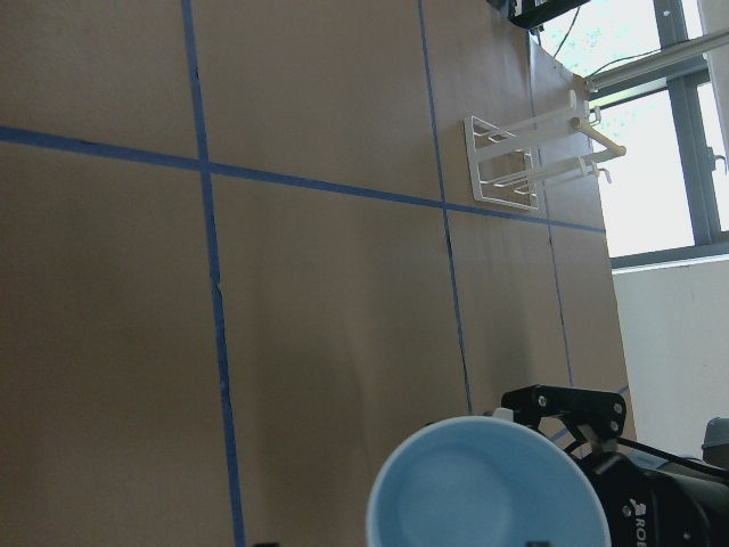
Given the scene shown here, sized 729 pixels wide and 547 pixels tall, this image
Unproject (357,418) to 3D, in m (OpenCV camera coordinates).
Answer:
(-0.009, 0.151, 0.562)

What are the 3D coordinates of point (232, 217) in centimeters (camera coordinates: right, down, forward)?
(-11.8, -5.3, 47.2)

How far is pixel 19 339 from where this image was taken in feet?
1.094

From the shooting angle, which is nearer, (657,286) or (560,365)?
(560,365)

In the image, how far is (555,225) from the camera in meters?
1.098

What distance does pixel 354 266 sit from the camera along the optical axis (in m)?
0.593

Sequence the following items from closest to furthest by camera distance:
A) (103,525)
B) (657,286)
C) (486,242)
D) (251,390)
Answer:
(103,525)
(251,390)
(486,242)
(657,286)

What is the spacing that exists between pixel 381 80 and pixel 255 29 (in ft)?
0.664

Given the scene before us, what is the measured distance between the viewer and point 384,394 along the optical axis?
1.974 feet

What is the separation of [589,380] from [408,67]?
76.8 centimetres

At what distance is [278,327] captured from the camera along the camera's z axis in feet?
1.626

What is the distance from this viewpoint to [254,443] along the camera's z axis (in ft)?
1.505

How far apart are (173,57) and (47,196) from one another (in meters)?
0.167

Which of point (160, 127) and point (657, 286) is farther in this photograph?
point (657, 286)

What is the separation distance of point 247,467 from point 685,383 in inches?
92.56

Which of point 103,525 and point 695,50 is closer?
point 103,525

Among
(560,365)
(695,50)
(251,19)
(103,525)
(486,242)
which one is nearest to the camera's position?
(103,525)

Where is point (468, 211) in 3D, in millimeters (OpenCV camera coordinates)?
(159, -100, 815)

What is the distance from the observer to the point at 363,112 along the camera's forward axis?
0.643 m

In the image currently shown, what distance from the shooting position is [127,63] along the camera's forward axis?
413 millimetres

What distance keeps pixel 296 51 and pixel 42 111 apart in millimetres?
281

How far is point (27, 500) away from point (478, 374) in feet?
1.917

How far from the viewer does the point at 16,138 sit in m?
0.347
